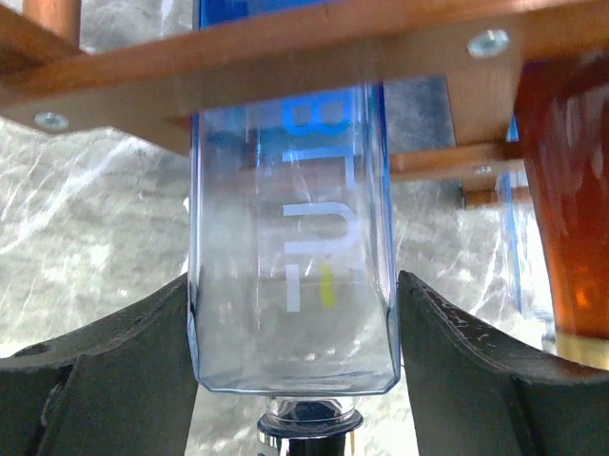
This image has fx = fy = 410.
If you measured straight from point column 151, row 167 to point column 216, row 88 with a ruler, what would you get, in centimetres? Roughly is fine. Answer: 12 cm
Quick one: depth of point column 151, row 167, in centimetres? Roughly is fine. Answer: 20 cm
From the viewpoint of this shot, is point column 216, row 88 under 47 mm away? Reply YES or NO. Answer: NO
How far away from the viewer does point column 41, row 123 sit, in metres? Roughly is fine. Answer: 0.11 m
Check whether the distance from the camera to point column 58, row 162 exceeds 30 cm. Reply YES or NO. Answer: NO
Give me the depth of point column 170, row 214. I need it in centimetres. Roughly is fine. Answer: 20 cm
